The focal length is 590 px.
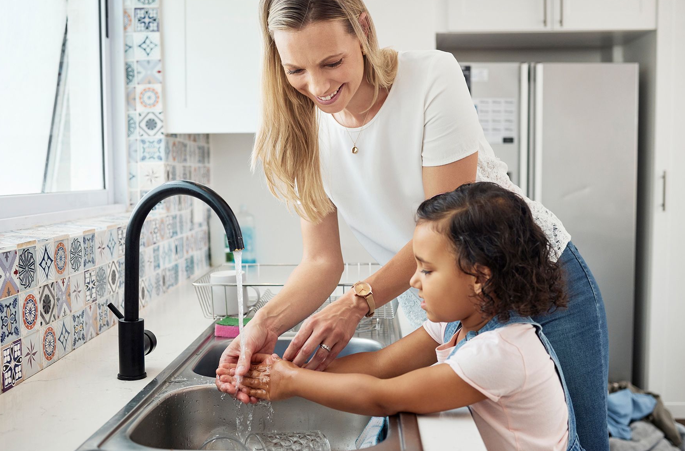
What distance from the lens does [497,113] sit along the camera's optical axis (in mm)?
2536

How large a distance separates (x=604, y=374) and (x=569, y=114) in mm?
1706

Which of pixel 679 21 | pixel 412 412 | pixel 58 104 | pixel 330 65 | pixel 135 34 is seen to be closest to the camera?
pixel 412 412

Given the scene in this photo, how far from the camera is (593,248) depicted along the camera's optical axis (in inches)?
102

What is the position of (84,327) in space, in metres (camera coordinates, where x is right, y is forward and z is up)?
(-0.54, 1.23, -0.21)

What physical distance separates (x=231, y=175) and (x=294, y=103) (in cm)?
139

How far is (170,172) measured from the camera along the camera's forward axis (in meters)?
1.98

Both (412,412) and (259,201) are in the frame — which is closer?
(412,412)

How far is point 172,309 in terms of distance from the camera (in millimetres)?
1588

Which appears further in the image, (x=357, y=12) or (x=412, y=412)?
(x=357, y=12)

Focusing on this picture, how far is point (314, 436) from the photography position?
1.08 m

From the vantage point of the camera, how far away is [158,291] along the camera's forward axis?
5.71 ft

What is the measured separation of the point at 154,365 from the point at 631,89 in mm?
2274

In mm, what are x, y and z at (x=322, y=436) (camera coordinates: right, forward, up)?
(-36, 1078, -386)

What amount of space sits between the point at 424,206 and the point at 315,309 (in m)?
0.41

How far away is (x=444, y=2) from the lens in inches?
98.2

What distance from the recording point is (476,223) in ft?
2.78

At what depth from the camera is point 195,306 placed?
5.35 feet

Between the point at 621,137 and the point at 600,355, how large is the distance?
1761 mm

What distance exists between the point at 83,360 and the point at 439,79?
87 centimetres

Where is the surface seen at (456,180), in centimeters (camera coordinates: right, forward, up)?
(21, 109, 8)

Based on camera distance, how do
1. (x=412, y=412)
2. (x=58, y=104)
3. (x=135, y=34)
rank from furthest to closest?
(x=135, y=34) > (x=58, y=104) > (x=412, y=412)

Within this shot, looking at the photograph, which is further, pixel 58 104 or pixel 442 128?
pixel 58 104
